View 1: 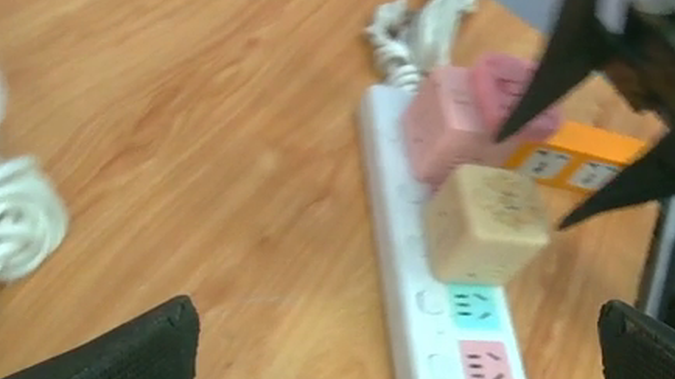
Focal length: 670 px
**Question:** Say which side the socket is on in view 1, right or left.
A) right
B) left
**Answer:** A)

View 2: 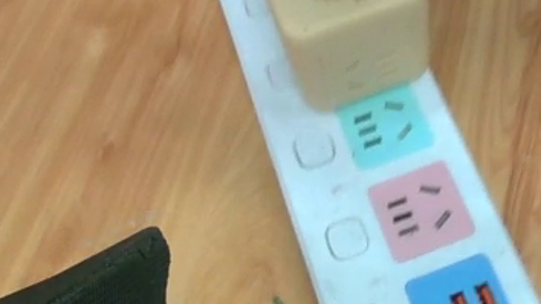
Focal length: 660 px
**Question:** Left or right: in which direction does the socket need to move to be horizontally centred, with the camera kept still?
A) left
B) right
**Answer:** A)

